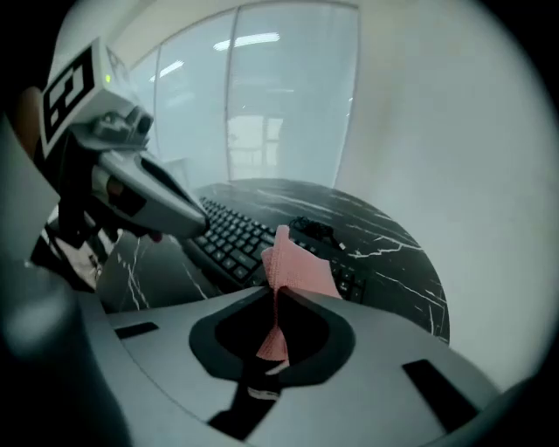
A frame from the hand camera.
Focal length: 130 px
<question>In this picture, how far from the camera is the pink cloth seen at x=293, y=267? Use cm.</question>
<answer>12.3 cm</answer>
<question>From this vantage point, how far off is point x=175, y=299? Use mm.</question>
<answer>135 mm</answer>
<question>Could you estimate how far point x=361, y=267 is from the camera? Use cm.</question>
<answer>19.3 cm</answer>
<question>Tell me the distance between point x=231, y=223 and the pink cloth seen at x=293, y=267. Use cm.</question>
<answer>17.6 cm</answer>
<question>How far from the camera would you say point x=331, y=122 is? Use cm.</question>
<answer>88.9 cm</answer>
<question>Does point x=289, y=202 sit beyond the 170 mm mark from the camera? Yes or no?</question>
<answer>yes</answer>
